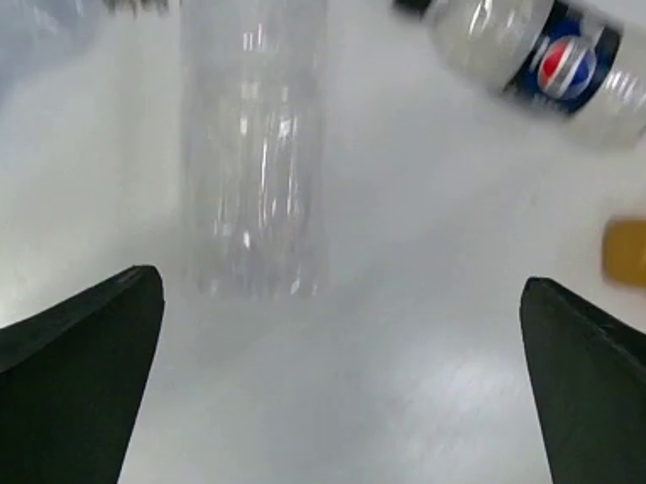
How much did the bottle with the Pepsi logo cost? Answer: Can't tell from the photo
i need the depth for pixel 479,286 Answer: 348 mm
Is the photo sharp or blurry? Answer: The photo is rather blurry.
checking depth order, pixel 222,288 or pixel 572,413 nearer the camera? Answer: pixel 572,413
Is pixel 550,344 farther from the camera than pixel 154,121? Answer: no
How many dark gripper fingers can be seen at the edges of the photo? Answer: There are two dark gripper fingers.
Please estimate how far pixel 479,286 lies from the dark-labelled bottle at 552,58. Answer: 122 mm
